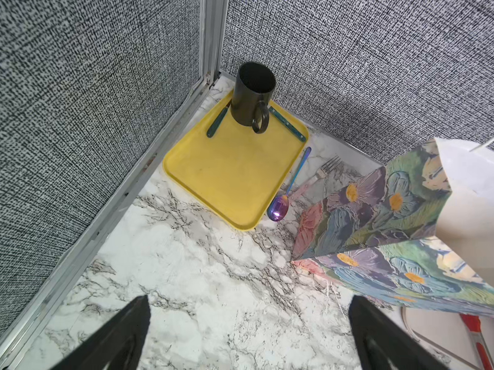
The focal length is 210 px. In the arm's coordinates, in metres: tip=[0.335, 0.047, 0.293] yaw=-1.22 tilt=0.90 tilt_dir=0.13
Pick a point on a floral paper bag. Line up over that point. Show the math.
Floral paper bag: at (368, 243)
Going straight down, the gripper lands at: (202, 288)
Error right in the picture ≈ 0.162 m
Error up in the picture ≈ 0.046 m
Picture right, in the arm's axes = (cos(yaw), sin(yaw)) = (cos(-1.22), sin(-1.22)) = (0.344, -0.939)
Picture up, in the arm's axes = (-sin(yaw), cos(yaw)) = (0.939, 0.344)
Move = error right · picture right + error up · picture up = 0.162 · (0.344, -0.939) + 0.046 · (0.939, 0.344) = (0.099, -0.136) m
Goal = tip + move = (0.335, 0.047) + (0.099, -0.136) = (0.434, -0.089) m
Distance to move = √(0.099² + (-0.136)²) = 0.168 m
Lined up before moving (within 0.02 m)? 0.168 ≥ 0.02, so no
